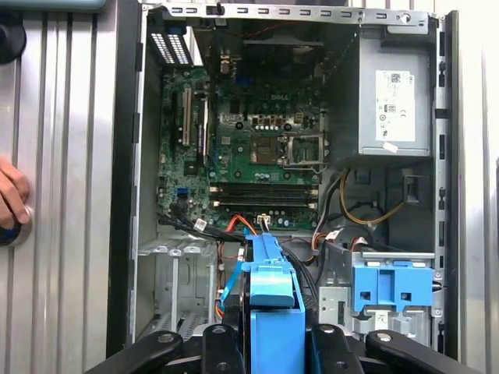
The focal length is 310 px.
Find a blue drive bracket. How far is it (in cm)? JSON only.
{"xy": [399, 284], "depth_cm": 31.5}
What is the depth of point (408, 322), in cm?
32.0
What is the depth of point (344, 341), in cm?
10.5
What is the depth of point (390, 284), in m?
0.321
